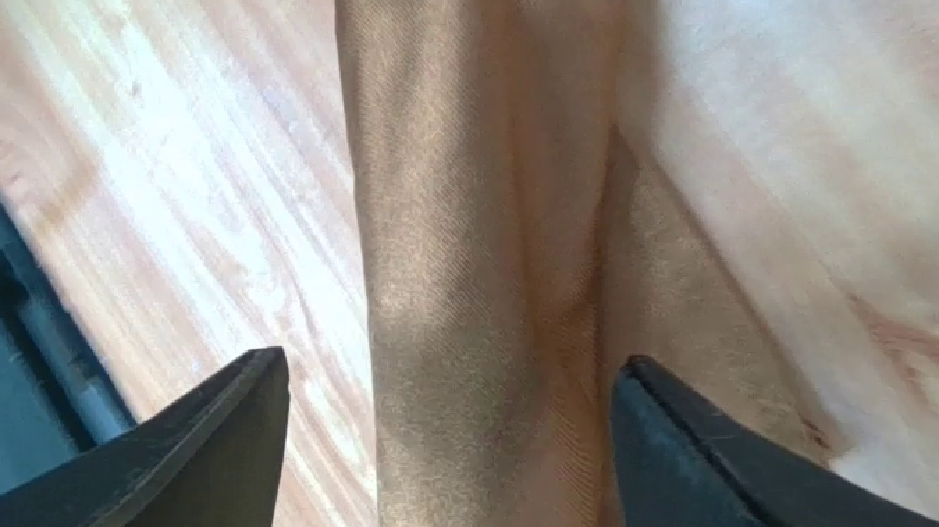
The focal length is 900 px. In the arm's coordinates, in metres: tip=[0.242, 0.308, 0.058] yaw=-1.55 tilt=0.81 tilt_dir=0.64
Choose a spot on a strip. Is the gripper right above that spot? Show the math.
Strip: at (468, 81)
Spot straight below the gripper: (519, 324)
Error right in the picture ~ -0.011 m
Error up in the picture ~ 0.046 m
Picture right, in the arm's axes = (cos(yaw), sin(yaw)) = (cos(-1.55), sin(-1.55)) = (0.021, -1.000)
Picture up, in the arm's axes = (-sin(yaw), cos(yaw)) = (1.000, 0.021)
Move = error right * picture right + error up * picture up = -0.011 * (0.021, -1.000) + 0.046 * (1.000, 0.021) = (0.046, 0.012) m
Goal = tip + move = (0.242, 0.308) + (0.046, 0.012) = (0.288, 0.320) m
Distance to move = sqrt(0.046**2 + 0.012**2) = 0.048 m
Lined up (within 0.02 m)? 0.048 >= 0.02, so no
